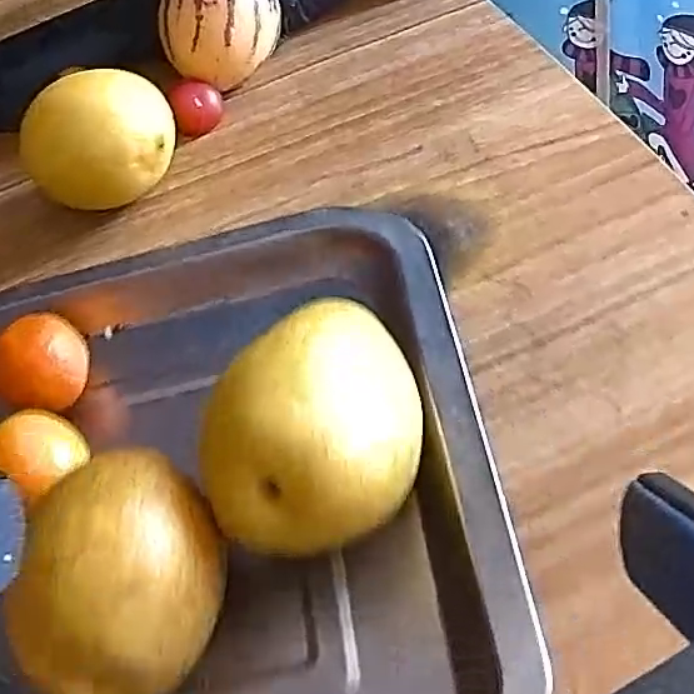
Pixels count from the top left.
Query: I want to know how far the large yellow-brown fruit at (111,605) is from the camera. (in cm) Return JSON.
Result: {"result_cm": 18.8}
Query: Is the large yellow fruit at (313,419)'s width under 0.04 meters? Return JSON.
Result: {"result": false}
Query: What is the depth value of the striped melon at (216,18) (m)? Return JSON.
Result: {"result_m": 0.378}
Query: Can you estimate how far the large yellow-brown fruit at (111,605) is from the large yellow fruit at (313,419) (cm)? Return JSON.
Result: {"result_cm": 6.1}
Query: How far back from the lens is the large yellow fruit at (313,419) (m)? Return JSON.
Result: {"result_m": 0.205}
